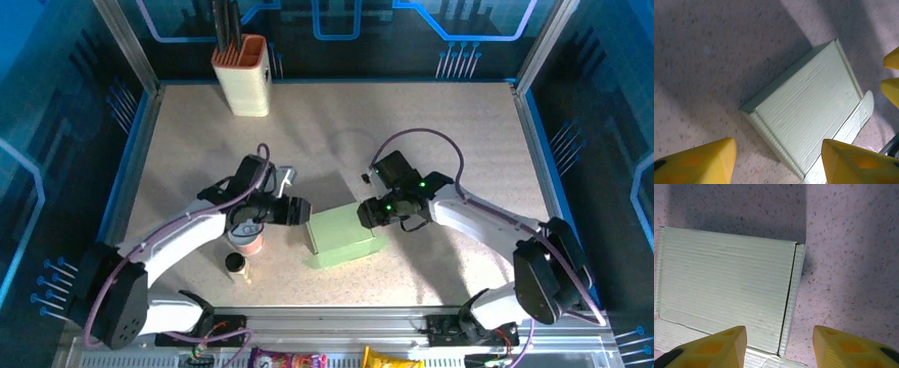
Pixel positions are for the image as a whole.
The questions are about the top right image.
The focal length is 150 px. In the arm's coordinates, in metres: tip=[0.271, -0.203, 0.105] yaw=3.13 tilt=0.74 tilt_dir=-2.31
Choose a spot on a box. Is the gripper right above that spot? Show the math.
Box: pixel (807, 111)
Going straight down, the gripper lands at: (737, 125)
Offset right in the image ~ 0.068 m
Offset up in the image ~ 0.016 m
Image right, in the arm's axes = (cos(yaw), sin(yaw)) = (cos(3.13), sin(3.13)) = (-1.000, 0.012)
Image up, in the arm's axes = (-sin(yaw), cos(yaw)) = (-0.012, -1.000)
Move = offset right * image right + offset up * image up = 0.068 * (-1.000, 0.012) + 0.016 * (-0.012, -1.000) = (-0.068, -0.015) m
Target = tip + move = (0.271, -0.203) + (-0.068, -0.015) = (0.203, -0.218) m
Length of the move = sqrt((-0.068)**2 + (-0.015)**2) = 0.070 m
Lined up (within 0.02 m)? 0.070 >= 0.02, so no
